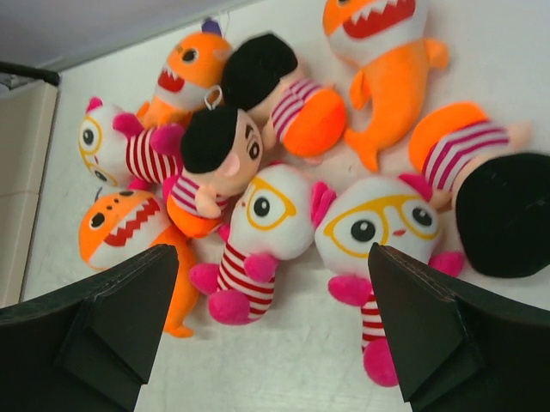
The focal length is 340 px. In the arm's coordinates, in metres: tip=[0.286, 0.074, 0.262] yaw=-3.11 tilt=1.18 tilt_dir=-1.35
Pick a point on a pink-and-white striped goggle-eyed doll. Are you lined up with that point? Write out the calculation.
Pink-and-white striped goggle-eyed doll: at (276, 215)
Going straight down, the gripper lands at: (349, 274)
Offset right in the picture: about -0.064 m
Offset up in the picture: about 0.057 m
Picture right, in the arm's axes = (cos(yaw), sin(yaw)) = (cos(-3.11), sin(-3.11)) = (-1.000, -0.032)
Picture up, in the arm's axes = (-sin(yaw), cos(yaw)) = (0.032, -1.000)
Move = offset right * picture right + offset up * picture up = -0.064 * (-1.000, -0.032) + 0.057 * (0.032, -1.000) = (0.066, -0.055) m
New position = tip + move = (0.286, 0.074) + (0.066, -0.055) = (0.352, 0.019) m
Distance to move = sqrt(0.066^2 + (-0.055)^2) = 0.086 m
Lined up (within 0.02 m)? 0.086 >= 0.02, so no
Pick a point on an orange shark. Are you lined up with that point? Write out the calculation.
Orange shark: at (375, 34)
Going straight down, the gripper lands at: (349, 274)
Offset right in the picture: about 0.042 m
Offset up in the picture: about 0.251 m
Picture right, in the arm's axes = (cos(yaw), sin(yaw)) = (cos(-3.11), sin(-3.11)) = (-1.000, -0.032)
Picture up, in the arm's axes = (-sin(yaw), cos(yaw)) = (0.032, -1.000)
Move = offset right * picture right + offset up * picture up = 0.042 * (-1.000, -0.032) + 0.251 * (0.032, -1.000) = (-0.034, -0.252) m
New position = tip + move = (0.286, 0.074) + (-0.034, -0.252) = (0.252, -0.178) m
Distance to move = sqrt((-0.034)^2 + (-0.252)^2) = 0.254 m
Lined up (within 0.02 m)? 0.254 >= 0.02, so no
